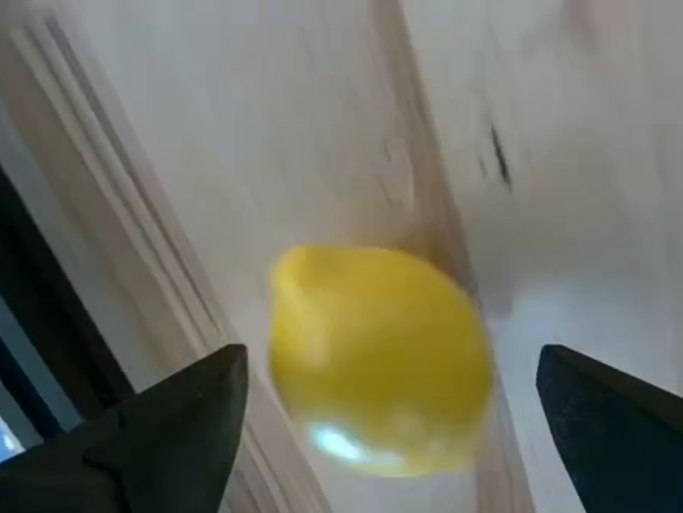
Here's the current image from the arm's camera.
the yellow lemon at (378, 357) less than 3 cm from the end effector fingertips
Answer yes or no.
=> yes
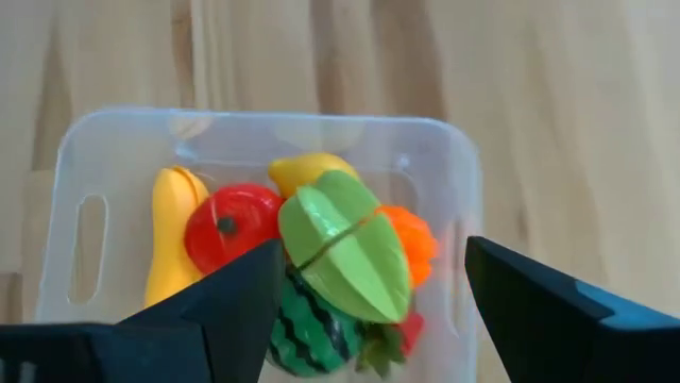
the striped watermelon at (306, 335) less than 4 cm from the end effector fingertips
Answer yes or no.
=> no
